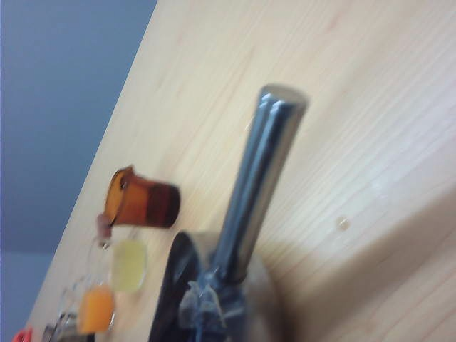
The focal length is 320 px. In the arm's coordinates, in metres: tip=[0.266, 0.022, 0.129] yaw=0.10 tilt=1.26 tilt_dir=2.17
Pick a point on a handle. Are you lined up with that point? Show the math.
Handle: pixel (281, 108)
Where the gripper would land if lowered straight down: (399, 309)
Error right in the picture ≈ 0.022 m (measured in the arm's xy plane; from this camera angle, the point appears left of the landing spot)
Error up in the picture ≈ 0.060 m
Picture right, in the arm's axes = (cos(yaw), sin(yaw)) = (cos(0.10), sin(0.10)) = (0.995, 0.100)
Picture up, in the arm's axes = (-sin(yaw), cos(yaw)) = (-0.100, 0.995)
Move = error right · picture right + error up · picture up = 0.022 · (0.995, 0.100) + 0.060 · (-0.100, 0.995) = (0.016, 0.062) m
Goal = tip + move = (0.266, 0.022) + (0.016, 0.062) = (0.282, 0.084) m
Distance to move = √(0.016² + 0.062²) = 0.064 m
Lined up (within 0.02 m)? 0.064 ≥ 0.02, so no
